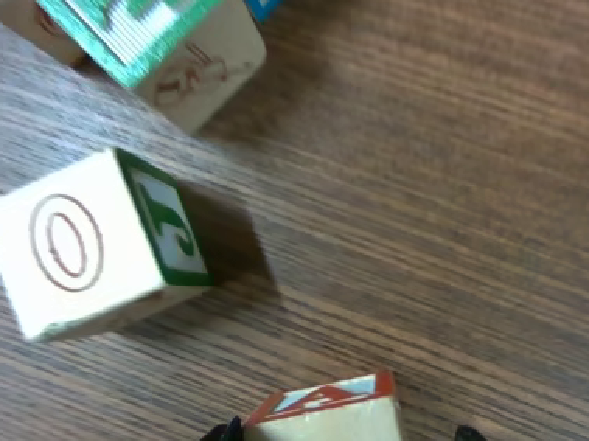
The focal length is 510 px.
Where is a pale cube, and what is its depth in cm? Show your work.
Position in the image: (90, 236)
Edges: (2, 281), (186, 210)
Span in pixels = √((186 - 2)² + (281 - 210)²) = 197 px
Physical span ≈ 4.0 cm
Distance = focal length · physical span / span in pixels = 510 · 4.0 / 197 = 10.4 cm
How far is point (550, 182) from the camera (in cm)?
11.8
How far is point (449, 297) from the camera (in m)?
0.12
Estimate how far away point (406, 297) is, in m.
0.12
